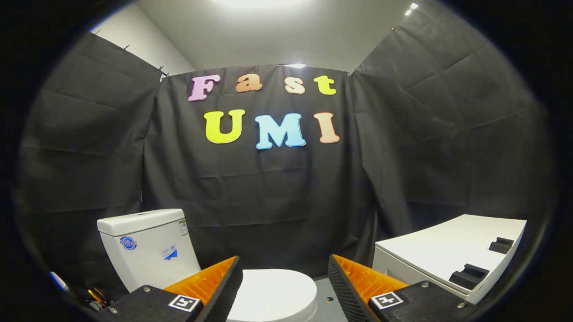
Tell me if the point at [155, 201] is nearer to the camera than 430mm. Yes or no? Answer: no
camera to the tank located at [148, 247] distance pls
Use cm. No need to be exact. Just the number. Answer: 35
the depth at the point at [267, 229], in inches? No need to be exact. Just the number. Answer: 46
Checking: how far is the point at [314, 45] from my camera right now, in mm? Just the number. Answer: 2262
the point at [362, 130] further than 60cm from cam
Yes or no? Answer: yes
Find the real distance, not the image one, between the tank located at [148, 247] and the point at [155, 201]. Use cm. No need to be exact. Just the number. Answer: 82
